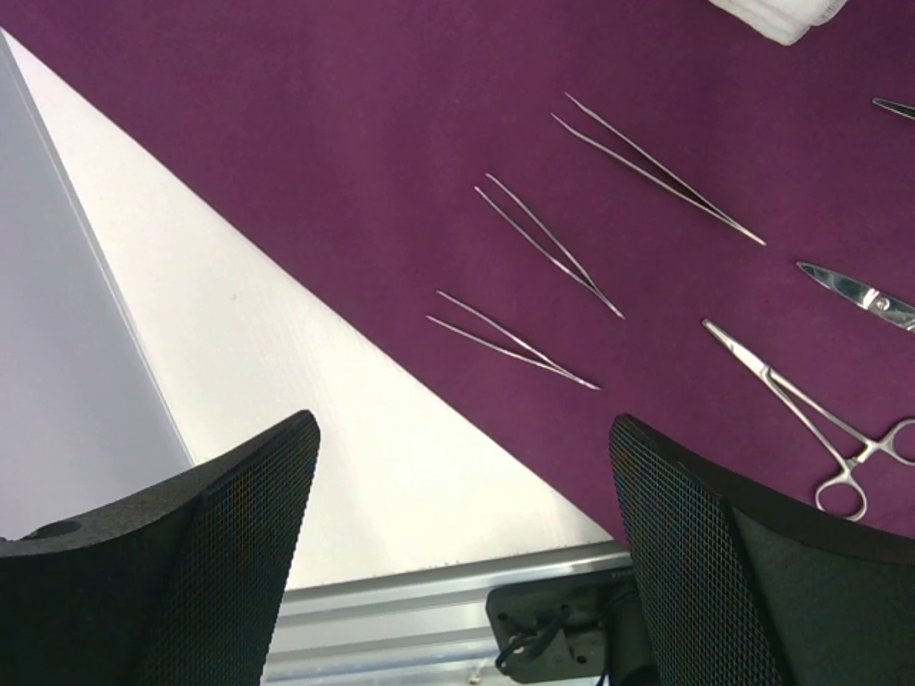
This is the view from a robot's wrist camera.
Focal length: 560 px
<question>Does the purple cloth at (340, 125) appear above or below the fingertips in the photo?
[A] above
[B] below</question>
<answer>A</answer>
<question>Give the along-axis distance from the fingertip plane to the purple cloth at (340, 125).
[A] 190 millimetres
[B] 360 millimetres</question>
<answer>A</answer>
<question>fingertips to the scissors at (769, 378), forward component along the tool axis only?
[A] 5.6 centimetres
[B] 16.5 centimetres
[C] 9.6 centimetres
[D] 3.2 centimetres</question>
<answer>C</answer>
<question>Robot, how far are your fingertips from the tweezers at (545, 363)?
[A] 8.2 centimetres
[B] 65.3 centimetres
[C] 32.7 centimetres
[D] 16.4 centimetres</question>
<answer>D</answer>
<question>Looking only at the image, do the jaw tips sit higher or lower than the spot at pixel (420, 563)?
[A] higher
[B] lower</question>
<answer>A</answer>
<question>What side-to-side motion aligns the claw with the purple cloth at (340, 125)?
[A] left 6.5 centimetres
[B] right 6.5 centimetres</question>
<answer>A</answer>
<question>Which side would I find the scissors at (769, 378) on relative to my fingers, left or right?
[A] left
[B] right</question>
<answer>B</answer>
